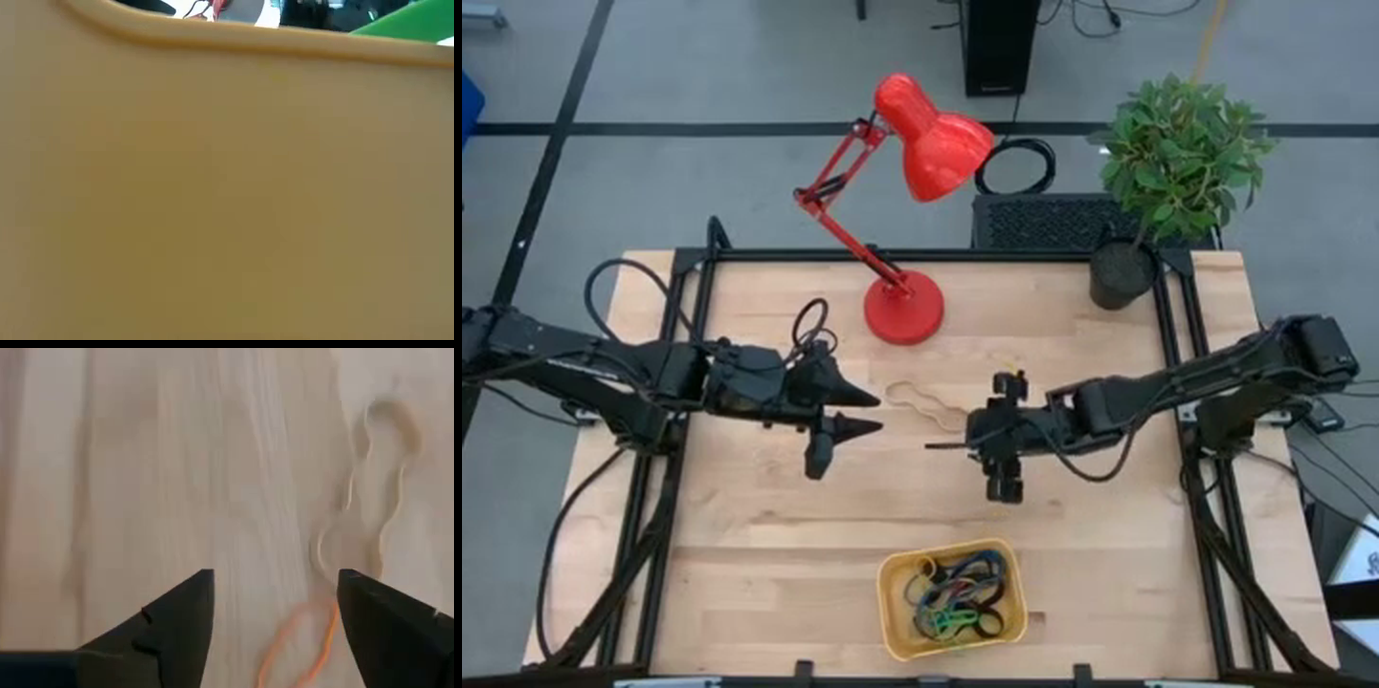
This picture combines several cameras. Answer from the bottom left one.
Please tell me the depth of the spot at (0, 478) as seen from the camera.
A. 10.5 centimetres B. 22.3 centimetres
B. 22.3 centimetres
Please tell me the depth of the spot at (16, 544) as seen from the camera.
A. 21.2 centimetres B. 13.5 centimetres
A. 21.2 centimetres
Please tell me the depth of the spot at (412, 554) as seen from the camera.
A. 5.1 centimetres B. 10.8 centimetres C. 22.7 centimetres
C. 22.7 centimetres
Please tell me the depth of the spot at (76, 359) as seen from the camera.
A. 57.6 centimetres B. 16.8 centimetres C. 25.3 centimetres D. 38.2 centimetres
C. 25.3 centimetres
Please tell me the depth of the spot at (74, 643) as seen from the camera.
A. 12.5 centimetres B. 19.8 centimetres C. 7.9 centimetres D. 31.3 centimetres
B. 19.8 centimetres
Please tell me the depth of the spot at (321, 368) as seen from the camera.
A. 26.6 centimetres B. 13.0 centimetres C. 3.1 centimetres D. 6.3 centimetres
A. 26.6 centimetres
